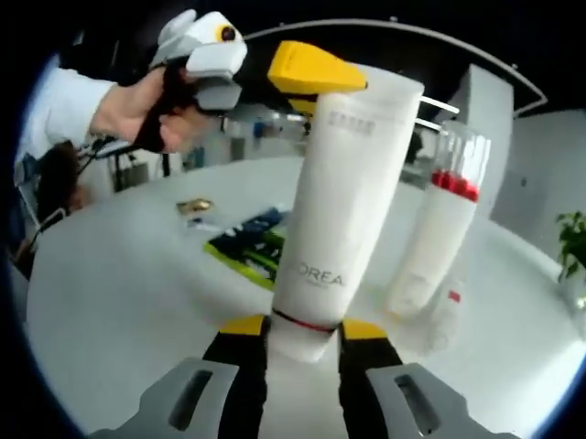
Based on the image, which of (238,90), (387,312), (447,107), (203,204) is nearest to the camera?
(238,90)

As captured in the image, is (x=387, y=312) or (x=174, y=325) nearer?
(x=174, y=325)

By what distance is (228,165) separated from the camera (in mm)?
629

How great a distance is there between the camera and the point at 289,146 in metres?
2.477

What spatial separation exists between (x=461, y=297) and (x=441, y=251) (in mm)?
78

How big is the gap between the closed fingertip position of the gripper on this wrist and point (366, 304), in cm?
6.2

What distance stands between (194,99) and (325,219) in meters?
0.120

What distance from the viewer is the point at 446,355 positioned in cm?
10.8

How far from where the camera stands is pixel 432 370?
9.8cm

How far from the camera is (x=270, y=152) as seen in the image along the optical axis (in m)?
2.570

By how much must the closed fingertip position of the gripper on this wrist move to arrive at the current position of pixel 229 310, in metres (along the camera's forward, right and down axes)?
(0.012, -0.072, 0.011)

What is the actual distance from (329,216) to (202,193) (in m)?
0.370

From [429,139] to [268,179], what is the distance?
576.5 cm

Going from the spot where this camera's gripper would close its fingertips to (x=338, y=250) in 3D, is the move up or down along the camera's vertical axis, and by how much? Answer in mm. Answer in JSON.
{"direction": "up", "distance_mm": 47}

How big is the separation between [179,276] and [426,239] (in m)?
0.216

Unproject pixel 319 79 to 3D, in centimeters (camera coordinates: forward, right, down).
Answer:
(7.0, 0.7, -7.0)

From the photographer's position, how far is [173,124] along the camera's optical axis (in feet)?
0.380

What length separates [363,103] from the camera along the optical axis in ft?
0.228

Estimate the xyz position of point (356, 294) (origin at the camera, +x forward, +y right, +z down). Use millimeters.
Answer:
(176, 50, 63)

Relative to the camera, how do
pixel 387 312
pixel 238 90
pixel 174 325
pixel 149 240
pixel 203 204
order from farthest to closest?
1. pixel 203 204
2. pixel 149 240
3. pixel 387 312
4. pixel 174 325
5. pixel 238 90

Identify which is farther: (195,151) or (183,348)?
(195,151)

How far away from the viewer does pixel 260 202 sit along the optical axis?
0.350 m

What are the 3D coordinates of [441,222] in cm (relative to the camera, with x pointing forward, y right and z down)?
(10.7, 9.2, -0.4)

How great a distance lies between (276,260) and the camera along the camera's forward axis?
20.5cm

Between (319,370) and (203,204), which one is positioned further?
(203,204)

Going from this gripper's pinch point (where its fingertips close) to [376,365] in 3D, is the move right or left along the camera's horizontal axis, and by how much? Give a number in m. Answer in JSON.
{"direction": "right", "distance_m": 0.017}

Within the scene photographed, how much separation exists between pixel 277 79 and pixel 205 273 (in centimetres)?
17.5
